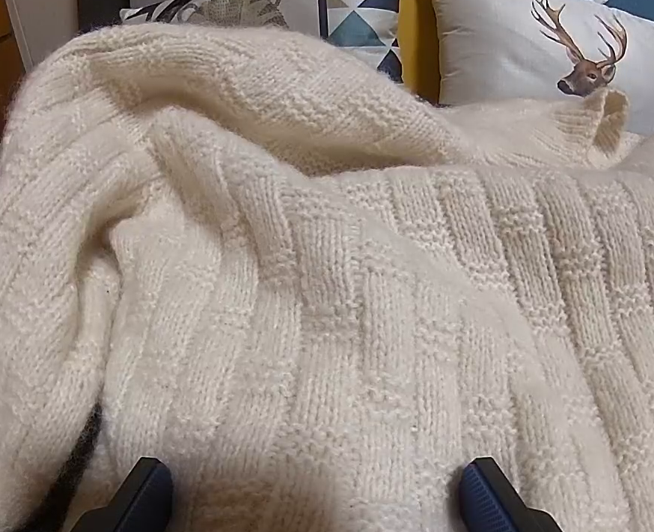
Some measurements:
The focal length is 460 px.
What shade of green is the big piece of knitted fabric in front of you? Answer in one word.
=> Cream
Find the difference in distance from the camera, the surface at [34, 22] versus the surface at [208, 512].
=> 90 cm.
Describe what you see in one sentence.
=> A cream ribbed knit fabric fills most of the view, with patterned cushions behind it, including one with a deer's head on it, and two dark gripper fingertips at the bottom.
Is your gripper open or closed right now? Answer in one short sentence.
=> My gripper is open.
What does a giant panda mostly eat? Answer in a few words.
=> Mostly bamboo.
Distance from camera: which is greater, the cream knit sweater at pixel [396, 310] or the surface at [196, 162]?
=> The surface at [196, 162].
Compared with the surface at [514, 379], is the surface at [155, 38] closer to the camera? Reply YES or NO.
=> NO.
